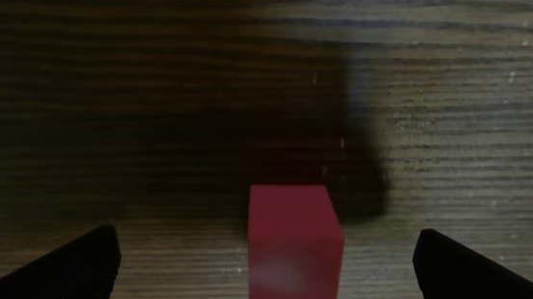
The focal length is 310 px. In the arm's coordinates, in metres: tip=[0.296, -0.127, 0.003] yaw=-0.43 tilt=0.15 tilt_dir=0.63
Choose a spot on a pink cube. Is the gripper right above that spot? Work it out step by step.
Pink cube: pixel (293, 240)
Spot straight below the gripper: (263, 247)
Error right in the image ≈ 0.007 m
Error up in the image ≈ 0.013 m
Image right, in the arm's axes = (cos(yaw), sin(yaw)) = (cos(-0.43), sin(-0.43)) = (0.909, -0.417)
Image up, in the arm's axes = (-sin(yaw), cos(yaw)) = (0.417, 0.909)
Move = error right × image right + error up × image up = 0.007 × (0.909, -0.417) + 0.013 × (0.417, 0.909) = (0.012, 0.009) m
Goal = tip + move = (0.296, -0.127) + (0.012, 0.009) = (0.308, -0.118) m
Length of the move = √(0.012² + 0.009²) = 0.015 m
Lined up (within 0.02 m)? 0.015 < 0.02, so yes
